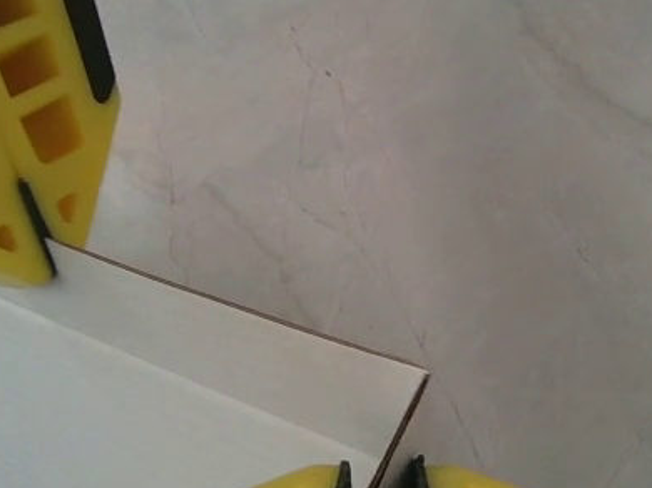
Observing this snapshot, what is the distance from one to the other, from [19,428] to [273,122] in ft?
0.74

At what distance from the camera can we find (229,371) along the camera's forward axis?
11.4 cm

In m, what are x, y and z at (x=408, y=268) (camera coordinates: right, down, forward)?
(0.037, 0.011, 0.293)

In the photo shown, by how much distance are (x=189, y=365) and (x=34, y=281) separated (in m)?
0.03

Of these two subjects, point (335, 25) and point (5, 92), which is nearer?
point (5, 92)

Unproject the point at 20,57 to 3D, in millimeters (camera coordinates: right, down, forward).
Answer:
(-53, -32, 118)

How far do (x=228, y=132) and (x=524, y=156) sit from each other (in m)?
0.15

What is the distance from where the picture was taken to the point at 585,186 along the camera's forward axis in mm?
293

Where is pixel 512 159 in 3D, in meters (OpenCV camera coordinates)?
(0.089, -0.040, 0.308)

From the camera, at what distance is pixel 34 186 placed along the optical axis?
0.398 feet

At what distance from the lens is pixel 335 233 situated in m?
0.31

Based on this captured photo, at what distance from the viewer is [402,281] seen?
291 millimetres

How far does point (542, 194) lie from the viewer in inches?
11.65

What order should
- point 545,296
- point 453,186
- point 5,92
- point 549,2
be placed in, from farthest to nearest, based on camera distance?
point 549,2 > point 453,186 > point 545,296 > point 5,92

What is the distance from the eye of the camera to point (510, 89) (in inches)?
12.91

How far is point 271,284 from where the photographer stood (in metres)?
0.30

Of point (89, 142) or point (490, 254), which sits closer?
point (89, 142)

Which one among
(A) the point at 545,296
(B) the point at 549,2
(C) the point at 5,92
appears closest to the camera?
(C) the point at 5,92

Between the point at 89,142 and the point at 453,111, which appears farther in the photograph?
the point at 453,111

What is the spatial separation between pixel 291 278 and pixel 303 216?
0.03 metres

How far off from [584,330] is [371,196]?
0.12m

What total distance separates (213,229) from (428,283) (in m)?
0.11

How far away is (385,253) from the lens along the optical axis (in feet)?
0.98
